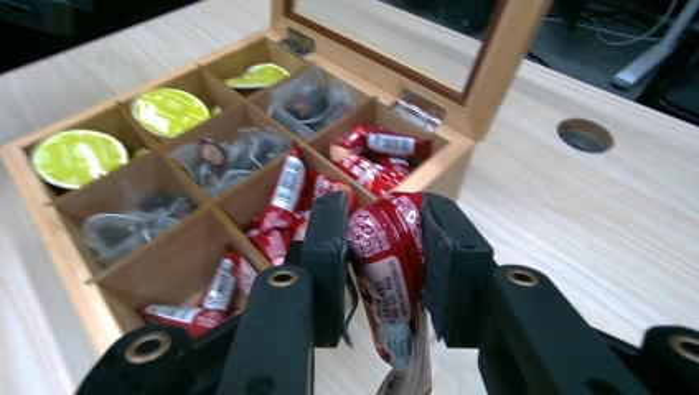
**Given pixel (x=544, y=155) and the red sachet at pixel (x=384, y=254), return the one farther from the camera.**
pixel (x=544, y=155)

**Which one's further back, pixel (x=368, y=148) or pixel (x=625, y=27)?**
pixel (x=625, y=27)

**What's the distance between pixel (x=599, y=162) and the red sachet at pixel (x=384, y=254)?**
32.3cm

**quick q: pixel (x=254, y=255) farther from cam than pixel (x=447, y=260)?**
yes

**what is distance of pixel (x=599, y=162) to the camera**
32.1cm

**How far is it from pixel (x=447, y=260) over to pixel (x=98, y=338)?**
16.8cm

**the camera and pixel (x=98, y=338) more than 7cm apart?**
yes

